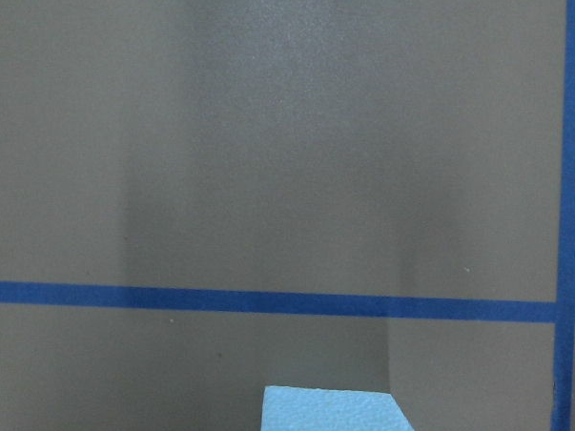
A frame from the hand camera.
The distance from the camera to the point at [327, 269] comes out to 21.0 centimeters.
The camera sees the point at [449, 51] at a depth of 21.2 centimeters.
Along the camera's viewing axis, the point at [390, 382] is 21.1 centimeters out.
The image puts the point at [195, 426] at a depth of 20.8 centimeters.
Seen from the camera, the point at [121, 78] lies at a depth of 20.7 centimeters.
